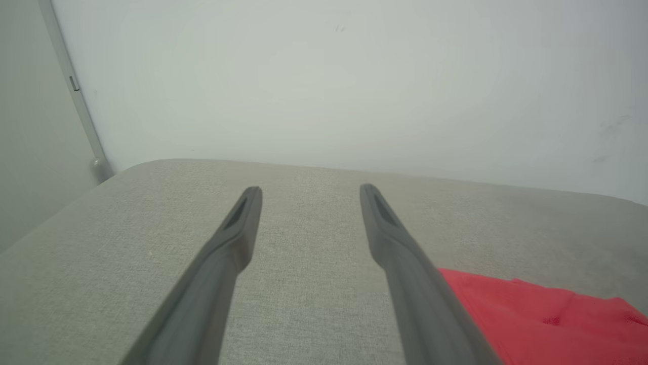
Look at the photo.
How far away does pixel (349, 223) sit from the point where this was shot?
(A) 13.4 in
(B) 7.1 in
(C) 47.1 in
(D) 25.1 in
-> (A) 13.4 in
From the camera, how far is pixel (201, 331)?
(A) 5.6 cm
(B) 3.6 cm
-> (A) 5.6 cm
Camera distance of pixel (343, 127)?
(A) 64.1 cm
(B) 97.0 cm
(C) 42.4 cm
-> (A) 64.1 cm
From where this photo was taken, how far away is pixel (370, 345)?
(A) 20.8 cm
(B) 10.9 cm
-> (A) 20.8 cm
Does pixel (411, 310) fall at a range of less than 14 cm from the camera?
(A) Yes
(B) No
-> (A) Yes
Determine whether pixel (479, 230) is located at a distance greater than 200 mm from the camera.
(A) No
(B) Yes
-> (B) Yes
